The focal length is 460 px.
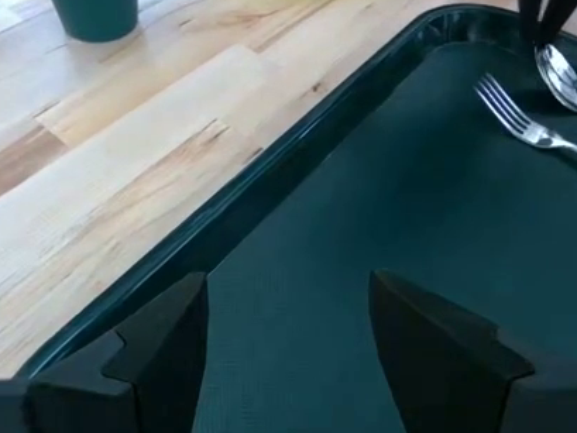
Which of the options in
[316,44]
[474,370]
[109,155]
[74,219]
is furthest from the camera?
[316,44]

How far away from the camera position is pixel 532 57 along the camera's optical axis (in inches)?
14.28

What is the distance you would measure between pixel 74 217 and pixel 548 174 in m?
0.284

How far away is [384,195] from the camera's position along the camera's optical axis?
10.67 inches

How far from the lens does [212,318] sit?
0.701 feet

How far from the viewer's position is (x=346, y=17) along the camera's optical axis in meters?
0.378

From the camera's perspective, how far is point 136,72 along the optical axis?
30.7 cm

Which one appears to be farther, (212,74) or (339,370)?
(212,74)

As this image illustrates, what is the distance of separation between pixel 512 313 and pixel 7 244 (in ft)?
0.847

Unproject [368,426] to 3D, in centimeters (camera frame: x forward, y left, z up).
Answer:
(19.8, -3.3, -8.9)

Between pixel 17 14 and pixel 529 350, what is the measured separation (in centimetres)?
39.4

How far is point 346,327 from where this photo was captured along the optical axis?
0.222 m

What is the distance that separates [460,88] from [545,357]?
0.995ft

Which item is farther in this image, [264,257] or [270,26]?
[270,26]

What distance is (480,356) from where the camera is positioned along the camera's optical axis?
6.7 centimetres

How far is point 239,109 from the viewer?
299 mm

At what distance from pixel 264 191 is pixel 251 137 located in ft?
0.179

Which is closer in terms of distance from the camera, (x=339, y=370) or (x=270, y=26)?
(x=339, y=370)

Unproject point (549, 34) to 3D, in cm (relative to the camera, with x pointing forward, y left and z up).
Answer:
(30.9, -16.8, 11.8)

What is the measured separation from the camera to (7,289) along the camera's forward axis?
20.8cm

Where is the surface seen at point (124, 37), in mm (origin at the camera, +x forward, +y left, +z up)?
(328, 122, 134)

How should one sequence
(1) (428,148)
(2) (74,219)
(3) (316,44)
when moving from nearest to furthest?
(2) (74,219), (1) (428,148), (3) (316,44)

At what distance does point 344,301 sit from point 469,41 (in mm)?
254
